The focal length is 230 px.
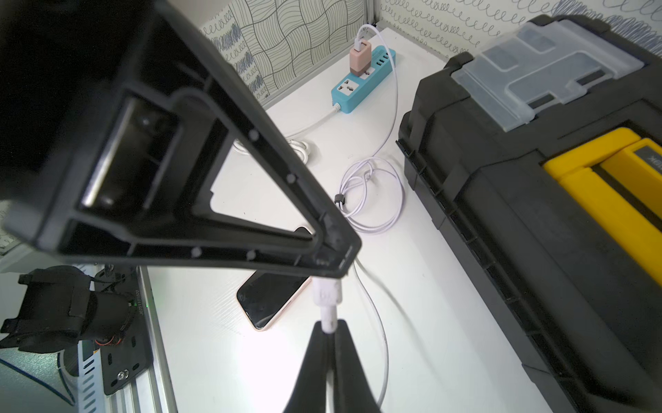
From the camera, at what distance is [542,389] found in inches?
9.85

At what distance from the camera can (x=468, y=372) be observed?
28.4 cm

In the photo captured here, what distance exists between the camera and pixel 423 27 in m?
0.541

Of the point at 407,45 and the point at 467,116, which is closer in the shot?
the point at 467,116

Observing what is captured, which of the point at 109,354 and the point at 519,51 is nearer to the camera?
the point at 519,51

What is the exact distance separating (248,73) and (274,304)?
0.497 m

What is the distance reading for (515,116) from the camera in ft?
0.661

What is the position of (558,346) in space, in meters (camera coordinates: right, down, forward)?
(0.188, 0.109, 0.189)

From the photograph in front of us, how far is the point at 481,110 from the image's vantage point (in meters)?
0.214

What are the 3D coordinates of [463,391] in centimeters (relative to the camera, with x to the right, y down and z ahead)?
(16.3, 21.1, 27.7)

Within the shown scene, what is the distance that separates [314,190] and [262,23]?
1.923 ft

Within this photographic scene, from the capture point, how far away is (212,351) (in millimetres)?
349

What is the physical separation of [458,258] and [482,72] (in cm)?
22.0

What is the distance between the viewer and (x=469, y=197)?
9.29 inches

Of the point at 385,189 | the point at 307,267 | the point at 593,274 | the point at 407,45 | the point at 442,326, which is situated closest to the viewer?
the point at 307,267

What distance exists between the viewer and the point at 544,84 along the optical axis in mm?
207

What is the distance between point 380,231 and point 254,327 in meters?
0.239

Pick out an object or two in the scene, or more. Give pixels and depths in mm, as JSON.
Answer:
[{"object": "pink charger", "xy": [360, 58], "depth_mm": 460}, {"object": "blue power strip", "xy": [362, 82], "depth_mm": 482}, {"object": "toolbox", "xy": [501, 215], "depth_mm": 201}]
